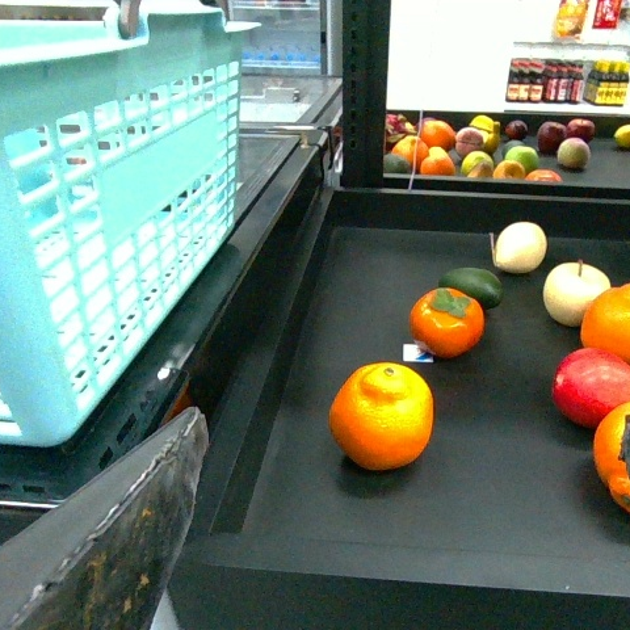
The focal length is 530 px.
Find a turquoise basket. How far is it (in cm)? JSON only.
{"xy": [79, 223], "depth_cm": 26.4}
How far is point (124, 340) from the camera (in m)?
0.323
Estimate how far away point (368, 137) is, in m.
1.225
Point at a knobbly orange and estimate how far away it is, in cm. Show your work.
Position in the image: (382, 416)
Edge pixels: (381, 362), (381, 470)
Apparent size = 470 - 362 = 108 px
Physical size ~ 9.8 cm
Depth = focal length * physical size / apparent size = 530 * 9.8 / 108 = 48.1 cm
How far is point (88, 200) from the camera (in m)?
0.266
